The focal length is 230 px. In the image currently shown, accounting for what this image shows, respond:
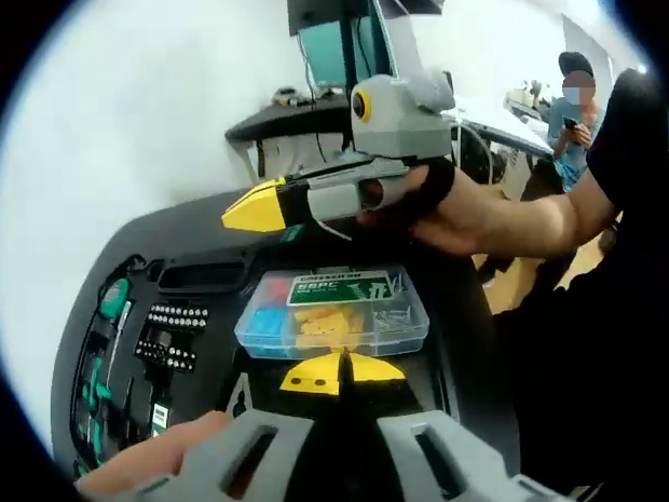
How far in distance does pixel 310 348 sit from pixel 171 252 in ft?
0.819

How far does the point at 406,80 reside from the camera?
0.404 feet

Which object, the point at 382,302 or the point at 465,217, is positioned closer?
the point at 382,302

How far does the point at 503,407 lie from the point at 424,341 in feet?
0.240

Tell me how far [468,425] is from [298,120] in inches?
38.80

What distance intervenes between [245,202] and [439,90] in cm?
15.4

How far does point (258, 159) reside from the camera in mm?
1037

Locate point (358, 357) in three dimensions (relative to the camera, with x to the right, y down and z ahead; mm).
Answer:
(11, 52, 102)

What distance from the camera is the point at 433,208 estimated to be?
0.541ft

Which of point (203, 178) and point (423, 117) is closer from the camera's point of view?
point (423, 117)

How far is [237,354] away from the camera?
13.1 cm

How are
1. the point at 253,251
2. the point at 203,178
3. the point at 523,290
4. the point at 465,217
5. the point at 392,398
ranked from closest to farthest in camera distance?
the point at 392,398 → the point at 465,217 → the point at 253,251 → the point at 203,178 → the point at 523,290

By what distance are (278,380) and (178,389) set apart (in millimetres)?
80

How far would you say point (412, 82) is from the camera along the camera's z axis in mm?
120

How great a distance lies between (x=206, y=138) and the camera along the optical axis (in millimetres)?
744

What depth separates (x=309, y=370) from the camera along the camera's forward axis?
8.8 centimetres

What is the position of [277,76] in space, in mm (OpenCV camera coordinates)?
(-434, -1294, 1290)

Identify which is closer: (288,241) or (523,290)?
(288,241)

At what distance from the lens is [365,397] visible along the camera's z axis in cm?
6.7

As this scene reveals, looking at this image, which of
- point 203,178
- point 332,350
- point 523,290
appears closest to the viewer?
point 332,350

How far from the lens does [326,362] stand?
9.8 centimetres

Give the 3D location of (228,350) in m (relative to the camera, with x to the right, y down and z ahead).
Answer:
(-0.073, 0.067, 0.133)

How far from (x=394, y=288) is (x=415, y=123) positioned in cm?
11.5
